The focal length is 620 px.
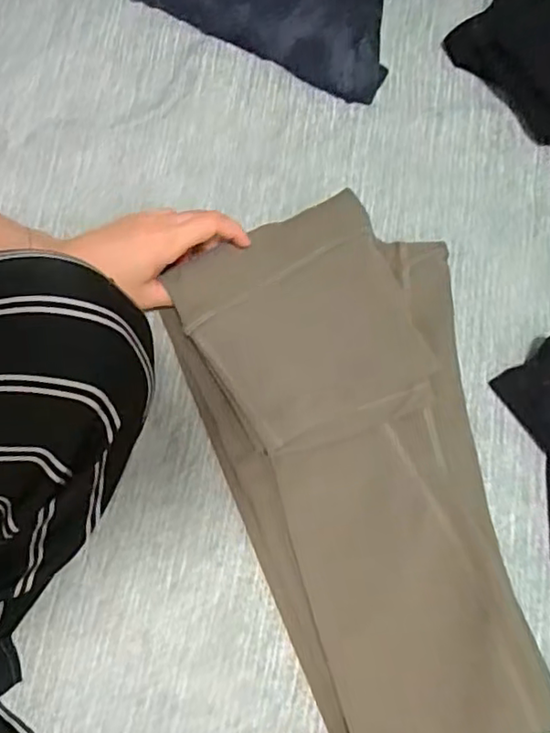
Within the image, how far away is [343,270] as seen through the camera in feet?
1.59

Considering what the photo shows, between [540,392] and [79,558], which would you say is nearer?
[79,558]

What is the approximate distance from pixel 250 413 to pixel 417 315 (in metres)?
0.15

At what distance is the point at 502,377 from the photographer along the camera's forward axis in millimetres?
515

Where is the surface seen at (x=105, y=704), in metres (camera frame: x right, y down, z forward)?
(-0.124, 0.238, 0.426)

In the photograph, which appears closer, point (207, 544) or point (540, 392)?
point (207, 544)

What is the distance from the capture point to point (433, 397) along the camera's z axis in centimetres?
48.1

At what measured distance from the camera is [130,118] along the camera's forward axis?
0.51 meters

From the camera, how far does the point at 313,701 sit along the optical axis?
44.6 centimetres

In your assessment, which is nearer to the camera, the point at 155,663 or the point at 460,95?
the point at 155,663

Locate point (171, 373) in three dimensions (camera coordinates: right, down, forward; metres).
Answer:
(-0.086, 0.005, 0.477)

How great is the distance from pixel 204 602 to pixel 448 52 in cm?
49.8

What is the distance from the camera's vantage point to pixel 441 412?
1.587 feet

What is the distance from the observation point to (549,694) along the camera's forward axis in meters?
0.45

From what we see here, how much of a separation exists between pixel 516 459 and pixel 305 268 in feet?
0.70

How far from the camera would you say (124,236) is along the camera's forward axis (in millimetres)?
433

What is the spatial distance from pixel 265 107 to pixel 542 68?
234mm

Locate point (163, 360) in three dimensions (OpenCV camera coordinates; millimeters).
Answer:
(-92, -5, 471)

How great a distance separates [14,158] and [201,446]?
0.943 ft

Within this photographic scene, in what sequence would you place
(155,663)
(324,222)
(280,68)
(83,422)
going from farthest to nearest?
(280,68) > (324,222) > (155,663) > (83,422)

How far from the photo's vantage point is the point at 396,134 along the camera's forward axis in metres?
0.54

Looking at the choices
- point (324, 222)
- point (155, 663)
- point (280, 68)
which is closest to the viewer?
point (155, 663)

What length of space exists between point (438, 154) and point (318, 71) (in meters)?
0.12
